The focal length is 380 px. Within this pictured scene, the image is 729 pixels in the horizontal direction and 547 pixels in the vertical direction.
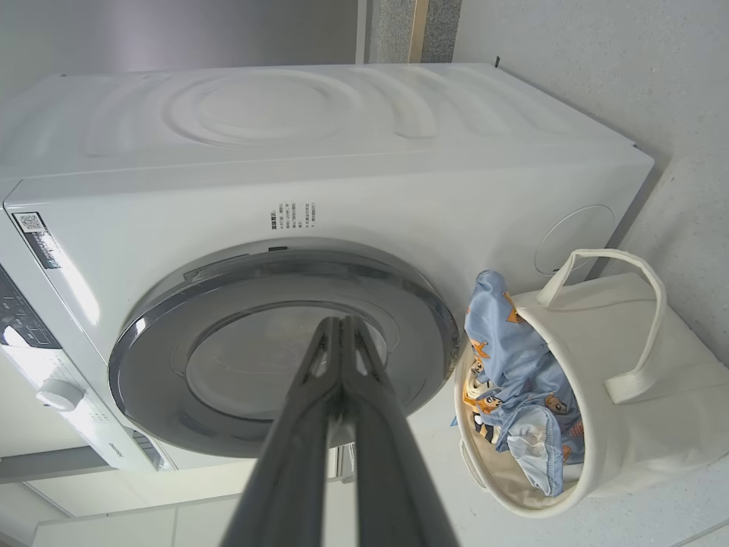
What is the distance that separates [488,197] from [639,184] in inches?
8.04

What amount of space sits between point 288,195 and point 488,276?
24.6 cm

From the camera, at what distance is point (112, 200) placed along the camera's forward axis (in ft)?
1.10

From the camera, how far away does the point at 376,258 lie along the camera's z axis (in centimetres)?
41.2

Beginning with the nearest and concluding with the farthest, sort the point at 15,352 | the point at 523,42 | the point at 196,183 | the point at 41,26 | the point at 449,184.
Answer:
the point at 196,183
the point at 449,184
the point at 15,352
the point at 523,42
the point at 41,26

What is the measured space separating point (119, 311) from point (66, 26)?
3.351 feet

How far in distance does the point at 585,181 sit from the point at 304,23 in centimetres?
101.0

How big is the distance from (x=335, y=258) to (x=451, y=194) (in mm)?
145

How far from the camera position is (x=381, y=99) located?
0.55 meters

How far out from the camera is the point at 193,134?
0.42 m

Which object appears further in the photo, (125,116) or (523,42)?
(523,42)

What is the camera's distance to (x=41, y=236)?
34.3cm

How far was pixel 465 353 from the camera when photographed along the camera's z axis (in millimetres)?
606

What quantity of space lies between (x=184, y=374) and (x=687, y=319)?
0.66m

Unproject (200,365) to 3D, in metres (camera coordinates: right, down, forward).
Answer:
(-0.238, 0.133, 0.527)

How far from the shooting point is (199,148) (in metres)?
0.39

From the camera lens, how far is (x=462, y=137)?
0.46 metres

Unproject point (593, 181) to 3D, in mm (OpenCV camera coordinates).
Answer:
(268, -107, 450)

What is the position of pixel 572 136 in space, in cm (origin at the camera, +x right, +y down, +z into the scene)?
(26.4, -17.4, 48.6)

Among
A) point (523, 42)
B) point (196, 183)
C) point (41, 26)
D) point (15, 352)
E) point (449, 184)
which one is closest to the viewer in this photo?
point (196, 183)

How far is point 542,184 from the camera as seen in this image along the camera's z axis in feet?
1.43

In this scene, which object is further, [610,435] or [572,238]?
[572,238]
